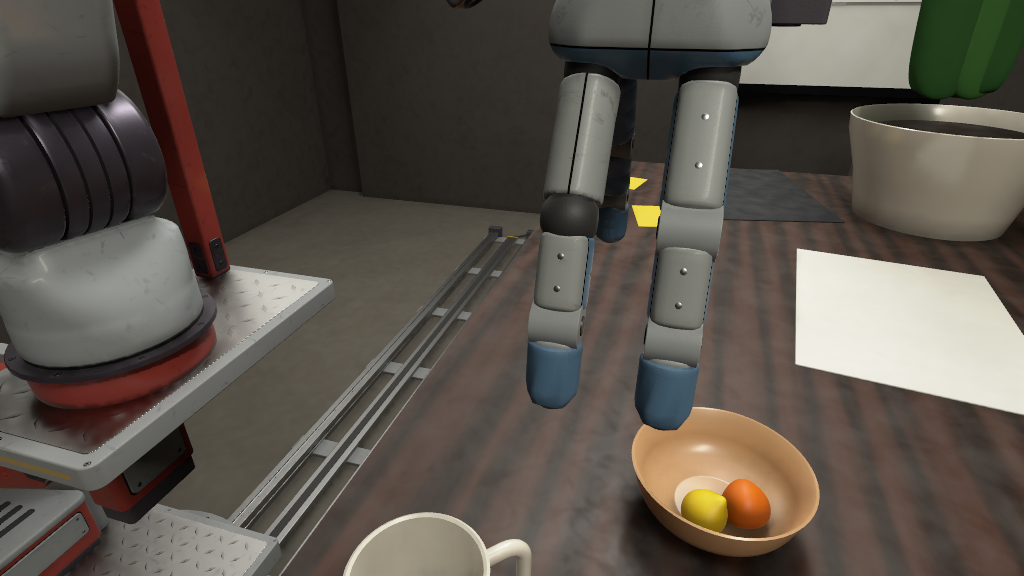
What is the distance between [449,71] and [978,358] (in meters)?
2.957

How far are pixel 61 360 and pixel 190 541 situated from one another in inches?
27.60

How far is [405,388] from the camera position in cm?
185.7

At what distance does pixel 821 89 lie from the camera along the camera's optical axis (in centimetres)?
259.0

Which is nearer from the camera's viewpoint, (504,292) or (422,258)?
(504,292)

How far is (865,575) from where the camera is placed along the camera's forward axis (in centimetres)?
43.6

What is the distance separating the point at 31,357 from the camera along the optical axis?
0.475 metres

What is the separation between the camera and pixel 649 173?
1464mm

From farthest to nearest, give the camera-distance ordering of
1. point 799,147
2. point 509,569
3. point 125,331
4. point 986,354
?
point 799,147, point 986,354, point 125,331, point 509,569

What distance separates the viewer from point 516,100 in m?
3.118

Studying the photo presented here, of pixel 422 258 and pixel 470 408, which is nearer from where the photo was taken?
pixel 470 408

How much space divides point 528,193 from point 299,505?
92.37 inches

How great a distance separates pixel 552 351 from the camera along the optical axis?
0.573 feet

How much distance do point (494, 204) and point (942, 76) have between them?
8.562ft

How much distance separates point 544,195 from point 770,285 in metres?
0.815

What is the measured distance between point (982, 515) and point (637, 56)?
56.7 cm

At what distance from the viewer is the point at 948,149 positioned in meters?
0.951

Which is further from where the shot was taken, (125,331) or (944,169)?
(944,169)

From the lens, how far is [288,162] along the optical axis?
3.397 m

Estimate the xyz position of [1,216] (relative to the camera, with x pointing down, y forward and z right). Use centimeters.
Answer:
(-5.4, 41.5, -38.6)

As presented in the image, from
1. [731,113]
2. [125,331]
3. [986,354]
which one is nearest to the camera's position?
[731,113]

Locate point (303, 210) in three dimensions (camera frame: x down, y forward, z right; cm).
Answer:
(-48.9, 346.4, -131.5)

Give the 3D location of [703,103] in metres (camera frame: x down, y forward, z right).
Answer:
(-0.055, 0.163, 0.057)
